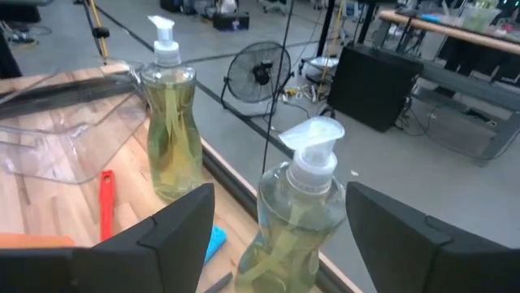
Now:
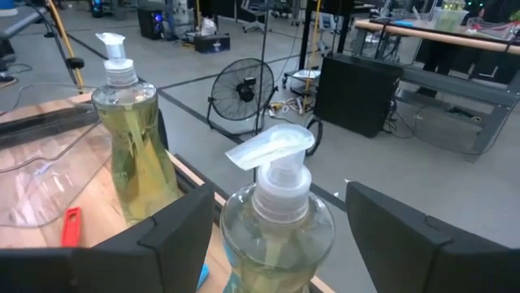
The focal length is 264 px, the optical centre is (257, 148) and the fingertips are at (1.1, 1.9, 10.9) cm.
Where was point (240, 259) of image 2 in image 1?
[271, 218]
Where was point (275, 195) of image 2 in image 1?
[306, 171]
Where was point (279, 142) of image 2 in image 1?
[316, 131]
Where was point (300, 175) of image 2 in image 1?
[328, 158]
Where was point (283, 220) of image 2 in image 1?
[309, 191]
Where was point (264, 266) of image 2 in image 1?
[290, 225]
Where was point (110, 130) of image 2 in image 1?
[142, 103]
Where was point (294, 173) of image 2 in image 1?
[323, 157]
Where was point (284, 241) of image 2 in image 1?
[308, 208]
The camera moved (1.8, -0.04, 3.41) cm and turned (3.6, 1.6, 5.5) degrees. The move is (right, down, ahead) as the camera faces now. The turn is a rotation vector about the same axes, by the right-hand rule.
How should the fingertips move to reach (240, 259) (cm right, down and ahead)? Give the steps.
In image 1: (271, 218)
Lens distortion: small
Without the rotation = (271, 218) rotated by (-3.6, -1.6, -5.5) degrees = (271, 235)
Shift in x = 271 − 240 = 31 px
Pixels from centre = 271 − 257 = 14 px
Depth = (focal length × move right − pixels from centre × move ahead) ÷ shift = (264 × 1.8 − 14 × 3.41) ÷ 31 = (475.2 − 47.74) ÷ 31 = 427.46 ÷ 31 = 13.8 cm
Right of the camera = (x − centre x) × depth ÷ focal length = (240 − 257) × 13.8 ÷ 264 = -0.9 cm
Down from the camera = (y − centre y) × depth ÷ focal length = (259 − 148) × 13.8 ÷ 264 = 5.8 cm
From the fingertips = (right, down, depth) − fingertips = (-0.9, 5.8, 13.8) − (1.1, 1.9, 10.9) = (-2.0, 3.9, 2.9) cm
Is that point where the fingertips would close? no
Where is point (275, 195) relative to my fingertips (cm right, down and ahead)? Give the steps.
In image 1: (306, 171)
Lens distortion: small
Without the rotation = (306, 171) rotated by (-3.6, -1.6, -5.5) degrees = (302, 183)
Shift in x = 302 − 275 = 27 px
Pixels from centre = 302 − 257 = 45 px
Depth = (focal length × move right − pixels from centre × move ahead) ÷ shift = (264 × 1.8 − 45 × 3.41) ÷ 27 = (475.2 − 153.45) ÷ 27 = 321.75 ÷ 27 = 11.9 cm
Right of the camera = (x − centre x) × depth ÷ focal length = (275 − 257) × 11.9 ÷ 264 = 0.8 cm
Down from the camera = (y − centre y) × depth ÷ focal length = (195 − 148) × 11.9 ÷ 264 = 2.1 cm
From the fingertips = (right, down, depth) − fingertips = (0.8, 2.1, 11.9) − (1.1, 1.9, 10.9) = (-0.3, 0.2, 1.0) cm
Is that point where the fingertips would close? maybe
